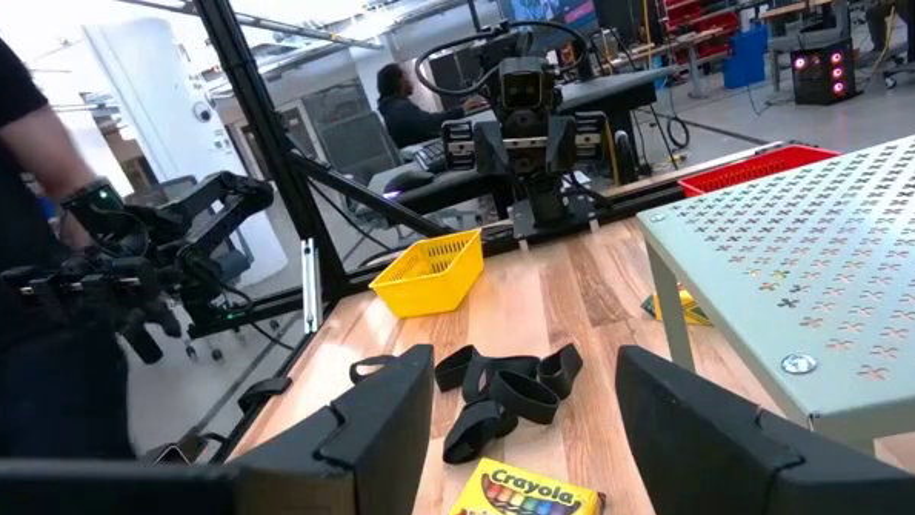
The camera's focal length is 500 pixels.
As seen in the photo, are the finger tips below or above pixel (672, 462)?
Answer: Above.
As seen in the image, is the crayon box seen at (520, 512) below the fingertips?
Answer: Yes.
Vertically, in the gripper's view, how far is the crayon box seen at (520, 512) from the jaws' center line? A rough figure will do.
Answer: Down: 0.15 m.
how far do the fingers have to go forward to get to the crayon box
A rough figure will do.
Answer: 0.11 m.
